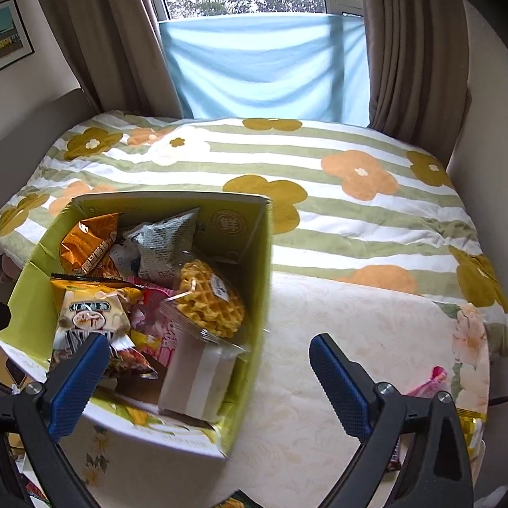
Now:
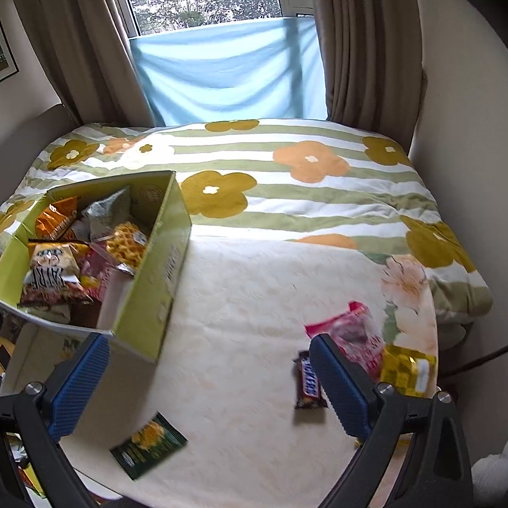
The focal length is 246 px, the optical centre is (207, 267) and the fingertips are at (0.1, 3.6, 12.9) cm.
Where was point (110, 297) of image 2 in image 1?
[179, 365]
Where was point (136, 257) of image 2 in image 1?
[219, 318]
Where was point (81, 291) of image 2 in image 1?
[140, 361]
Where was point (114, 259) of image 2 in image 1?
[188, 320]
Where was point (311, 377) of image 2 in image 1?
[394, 445]
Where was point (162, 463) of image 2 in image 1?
out of view
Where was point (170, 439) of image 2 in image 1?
out of view
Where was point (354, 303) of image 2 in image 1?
[437, 369]
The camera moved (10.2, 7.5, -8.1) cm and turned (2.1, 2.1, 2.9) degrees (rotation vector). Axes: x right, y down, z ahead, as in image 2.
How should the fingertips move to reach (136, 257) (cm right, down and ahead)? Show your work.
Match in image 1: (219, 318)
Lens distortion: small
With the camera's turn undone = (219, 318) rotated by (-2.1, -2.1, -2.9) degrees = (213, 327)
Disparity in x = 213 - 136 = 77 px
Pixels from centre = 213 - 207 = 6 px
Depth = (focal length * move right - pixels from centre * move ahead) / disparity = (246 * 10.2 - 6 * (-8.1)) / 77 = (2509.2 - (-48.6)) / 77 = 2557.8 / 77 = 33.2 cm
Right of the camera ~ -9.8 cm
Down from the camera ~ -1.4 cm
Offset = (right, down, depth) - fingertips = (-9.8, -1.4, 33.2) - (0.1, 3.6, 12.9) = (-9.9, -5.0, 20.3) cm
If I closed now, would that point be between the fingertips? no
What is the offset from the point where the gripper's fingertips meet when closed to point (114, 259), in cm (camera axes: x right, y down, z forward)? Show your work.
Match in image 1: (188, 320)
Lens distortion: small
With the camera's turn undone = (188, 320) rotated by (-2.1, -2.1, -2.9) degrees = (182, 331)
Disparity in y = 331 - 259 = 72 px
Pixels from centre = 331 - 267 = 64 px
Depth = (focal length * move down - pixels from centre * move ahead) / disparity = (246 * 7.5 - 64 * (-8.1)) / 72 = (1845 - (-518.4)) / 72 = 2363.4 / 72 = 32.8 cm
Right of the camera ~ -13.0 cm
Down from the camera ~ -1.2 cm
Offset = (right, down, depth) - fingertips = (-13.0, -1.2, 32.8) - (0.1, 3.6, 12.9) = (-13.1, -4.8, 19.9) cm
If I closed now, would that point be between the fingertips? no
